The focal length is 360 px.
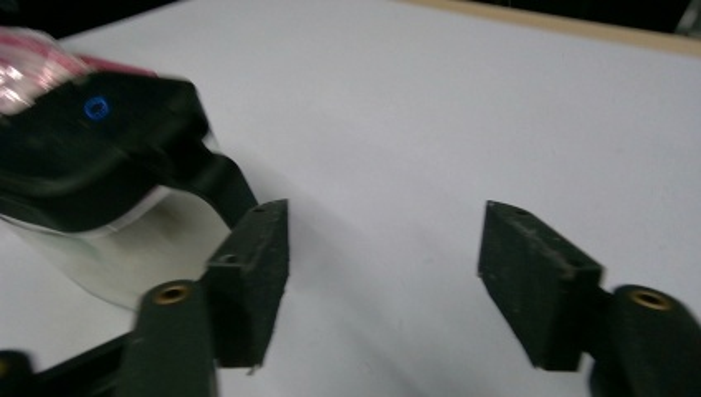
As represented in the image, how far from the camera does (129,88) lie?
140mm

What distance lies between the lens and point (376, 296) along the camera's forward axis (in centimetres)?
16.9

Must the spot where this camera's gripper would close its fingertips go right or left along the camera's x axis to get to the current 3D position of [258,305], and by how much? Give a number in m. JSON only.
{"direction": "left", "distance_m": 0.027}

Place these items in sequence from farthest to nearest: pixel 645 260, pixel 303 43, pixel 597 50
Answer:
1. pixel 303 43
2. pixel 597 50
3. pixel 645 260

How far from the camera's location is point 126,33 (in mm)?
466

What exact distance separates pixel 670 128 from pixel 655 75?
0.071m

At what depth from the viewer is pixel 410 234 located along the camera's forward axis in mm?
191

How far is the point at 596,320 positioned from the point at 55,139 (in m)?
0.164

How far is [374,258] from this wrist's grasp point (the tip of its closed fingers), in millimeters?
75

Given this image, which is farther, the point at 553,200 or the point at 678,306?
the point at 553,200

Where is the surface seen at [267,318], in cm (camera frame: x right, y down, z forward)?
(-1.8, 2.6, 7.7)

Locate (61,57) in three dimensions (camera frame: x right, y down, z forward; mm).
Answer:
(-217, -106, 269)

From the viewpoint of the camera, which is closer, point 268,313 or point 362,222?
point 268,313

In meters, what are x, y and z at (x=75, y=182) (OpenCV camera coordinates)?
(-0.087, -0.005, 0.112)

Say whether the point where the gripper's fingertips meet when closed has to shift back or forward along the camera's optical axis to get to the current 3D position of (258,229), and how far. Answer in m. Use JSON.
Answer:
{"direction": "back", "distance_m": 0.031}

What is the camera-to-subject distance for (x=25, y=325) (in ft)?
0.575

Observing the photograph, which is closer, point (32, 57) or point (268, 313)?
point (268, 313)

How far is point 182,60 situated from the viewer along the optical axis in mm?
383

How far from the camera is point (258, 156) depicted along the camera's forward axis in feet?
0.824

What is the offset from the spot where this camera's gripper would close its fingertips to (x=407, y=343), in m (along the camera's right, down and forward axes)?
(0.016, 0.055, 0.040)

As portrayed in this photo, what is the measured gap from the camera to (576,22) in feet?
1.307

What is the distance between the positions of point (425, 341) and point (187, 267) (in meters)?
0.109

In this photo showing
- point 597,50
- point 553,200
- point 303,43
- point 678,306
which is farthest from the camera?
point 303,43

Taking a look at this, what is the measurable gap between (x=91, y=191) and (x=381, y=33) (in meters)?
0.340

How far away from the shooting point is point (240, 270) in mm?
65

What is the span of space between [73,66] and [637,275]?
381 mm

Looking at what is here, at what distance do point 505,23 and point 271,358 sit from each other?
1.251 ft
